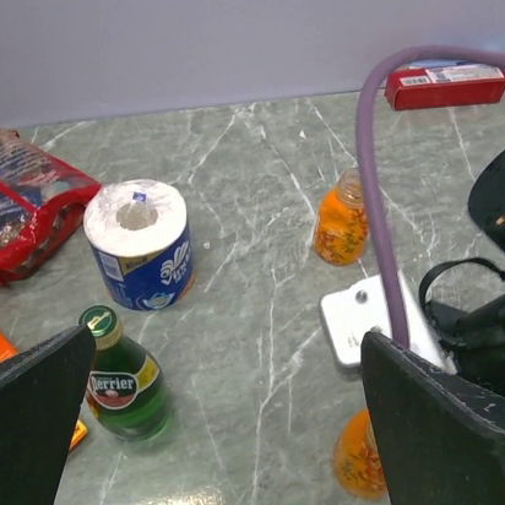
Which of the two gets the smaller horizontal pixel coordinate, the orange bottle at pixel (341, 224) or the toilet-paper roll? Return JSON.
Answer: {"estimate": "the toilet-paper roll"}
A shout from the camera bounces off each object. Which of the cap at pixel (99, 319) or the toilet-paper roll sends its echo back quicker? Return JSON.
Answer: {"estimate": "the cap"}
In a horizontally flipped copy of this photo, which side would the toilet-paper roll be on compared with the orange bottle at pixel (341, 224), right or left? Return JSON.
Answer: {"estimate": "right"}
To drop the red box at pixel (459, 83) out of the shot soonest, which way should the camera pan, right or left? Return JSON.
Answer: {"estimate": "left"}
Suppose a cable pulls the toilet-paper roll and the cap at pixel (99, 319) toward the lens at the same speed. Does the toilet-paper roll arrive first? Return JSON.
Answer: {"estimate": "no"}
